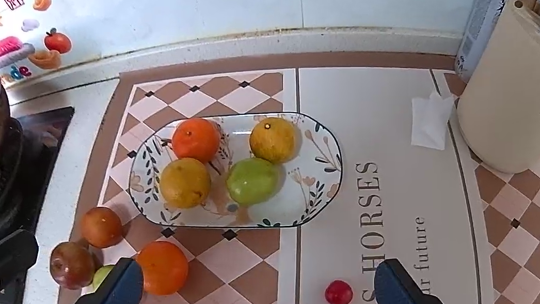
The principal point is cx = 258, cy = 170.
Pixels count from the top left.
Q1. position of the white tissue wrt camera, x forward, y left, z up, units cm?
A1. 39.6, -24.3, 8.6

